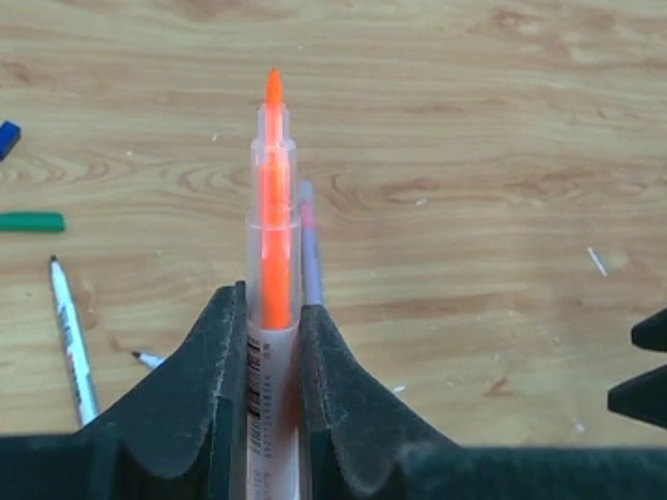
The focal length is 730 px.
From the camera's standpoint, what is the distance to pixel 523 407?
51.4 cm

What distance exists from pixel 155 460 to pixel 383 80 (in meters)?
0.568

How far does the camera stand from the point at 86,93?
50.3cm

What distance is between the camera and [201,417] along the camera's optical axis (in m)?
0.086

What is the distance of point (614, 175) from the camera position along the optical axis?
0.657 m

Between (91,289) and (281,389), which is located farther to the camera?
(91,289)

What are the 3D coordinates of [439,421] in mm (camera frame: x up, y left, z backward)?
(-112, -69, -487)

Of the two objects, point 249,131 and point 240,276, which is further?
point 249,131

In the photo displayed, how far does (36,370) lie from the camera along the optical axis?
40.8 centimetres

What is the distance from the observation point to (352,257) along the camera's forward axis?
0.521 meters

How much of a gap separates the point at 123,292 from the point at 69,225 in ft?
0.187

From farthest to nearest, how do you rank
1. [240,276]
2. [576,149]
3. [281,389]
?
1. [576,149]
2. [240,276]
3. [281,389]

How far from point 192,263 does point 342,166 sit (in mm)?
147

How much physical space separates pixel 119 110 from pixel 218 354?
43.6 cm

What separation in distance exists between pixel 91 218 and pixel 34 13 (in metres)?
0.177

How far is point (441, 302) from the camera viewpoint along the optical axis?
1.740 feet

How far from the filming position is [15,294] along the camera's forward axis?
42.2 cm

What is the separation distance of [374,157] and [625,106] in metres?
0.291

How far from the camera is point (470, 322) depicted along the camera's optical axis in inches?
20.92

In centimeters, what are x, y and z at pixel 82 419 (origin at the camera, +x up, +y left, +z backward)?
(-9.5, 14.0, -40.0)

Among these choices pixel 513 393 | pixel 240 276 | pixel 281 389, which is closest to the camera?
pixel 281 389

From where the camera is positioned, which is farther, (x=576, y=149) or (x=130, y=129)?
(x=576, y=149)

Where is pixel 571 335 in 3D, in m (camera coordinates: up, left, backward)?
(-0.063, -0.177, -0.559)
